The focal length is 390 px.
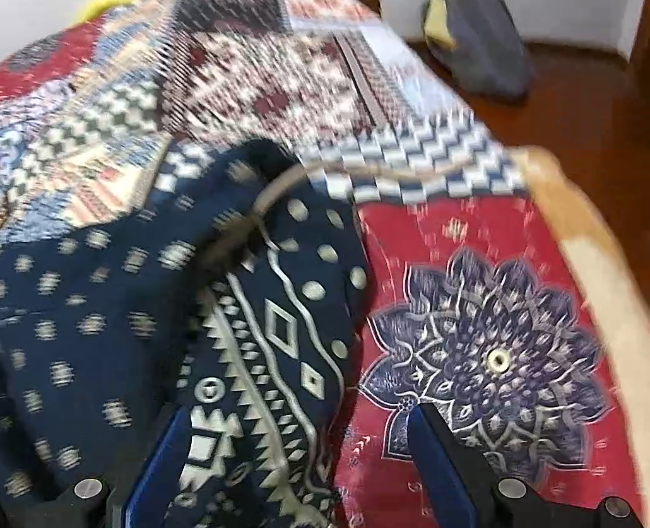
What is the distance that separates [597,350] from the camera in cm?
15.4

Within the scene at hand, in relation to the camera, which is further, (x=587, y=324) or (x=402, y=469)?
(x=587, y=324)

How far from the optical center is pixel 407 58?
38.0 centimetres

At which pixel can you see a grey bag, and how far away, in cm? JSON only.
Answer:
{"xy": [479, 29], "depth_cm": 100.7}

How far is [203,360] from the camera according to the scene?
0.160 metres

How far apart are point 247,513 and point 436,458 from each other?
84 millimetres

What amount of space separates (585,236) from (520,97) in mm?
1185

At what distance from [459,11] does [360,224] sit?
1197mm

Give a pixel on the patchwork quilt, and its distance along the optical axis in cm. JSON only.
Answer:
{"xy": [491, 339], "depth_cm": 16.1}

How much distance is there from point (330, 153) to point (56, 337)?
219 mm

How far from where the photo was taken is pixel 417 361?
162mm

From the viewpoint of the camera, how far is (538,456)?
0.417ft

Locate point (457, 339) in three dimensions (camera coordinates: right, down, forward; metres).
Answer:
(0.059, 0.032, 0.164)

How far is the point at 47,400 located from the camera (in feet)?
0.427

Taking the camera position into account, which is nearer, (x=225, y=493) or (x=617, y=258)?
(x=225, y=493)

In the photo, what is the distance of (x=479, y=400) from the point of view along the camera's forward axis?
14.7 cm

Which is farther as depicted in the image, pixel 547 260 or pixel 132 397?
pixel 547 260

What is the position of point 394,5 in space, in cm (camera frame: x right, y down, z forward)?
(25.9, -91.9, 114.0)

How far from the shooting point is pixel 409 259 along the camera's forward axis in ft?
0.636
